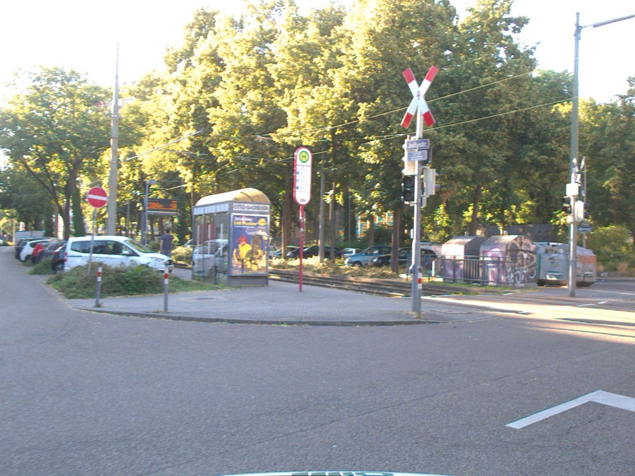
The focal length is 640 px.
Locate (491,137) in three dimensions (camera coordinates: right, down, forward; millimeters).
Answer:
(7642, -4197, 28215)

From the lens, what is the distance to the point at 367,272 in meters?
30.1

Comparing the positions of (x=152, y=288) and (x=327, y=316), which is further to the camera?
(x=152, y=288)

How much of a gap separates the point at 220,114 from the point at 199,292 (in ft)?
69.9

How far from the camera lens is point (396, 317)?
40.6ft

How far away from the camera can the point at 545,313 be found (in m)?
14.2

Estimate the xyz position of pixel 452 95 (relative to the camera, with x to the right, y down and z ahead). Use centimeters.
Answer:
(599, -604, 2847)

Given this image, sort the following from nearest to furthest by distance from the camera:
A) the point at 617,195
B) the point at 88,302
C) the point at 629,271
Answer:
1. the point at 88,302
2. the point at 629,271
3. the point at 617,195

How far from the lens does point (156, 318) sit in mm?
12316

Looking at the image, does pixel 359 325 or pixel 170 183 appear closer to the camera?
pixel 359 325

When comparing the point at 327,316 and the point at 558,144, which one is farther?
the point at 558,144

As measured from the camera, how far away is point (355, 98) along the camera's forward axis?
2844 cm

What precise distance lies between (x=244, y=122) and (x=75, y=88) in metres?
10.4

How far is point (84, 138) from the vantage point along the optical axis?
124 ft

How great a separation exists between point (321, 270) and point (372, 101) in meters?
8.62

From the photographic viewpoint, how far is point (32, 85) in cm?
3919

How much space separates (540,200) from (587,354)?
63511mm

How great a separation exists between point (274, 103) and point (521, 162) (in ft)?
47.3

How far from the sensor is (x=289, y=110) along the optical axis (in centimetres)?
3143

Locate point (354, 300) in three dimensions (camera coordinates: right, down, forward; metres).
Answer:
(0.93, 1.52, 16.42)

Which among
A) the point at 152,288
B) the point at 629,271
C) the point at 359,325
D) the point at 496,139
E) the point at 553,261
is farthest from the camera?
the point at 629,271

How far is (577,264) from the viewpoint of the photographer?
24.4 meters

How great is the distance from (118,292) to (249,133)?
20.6 metres
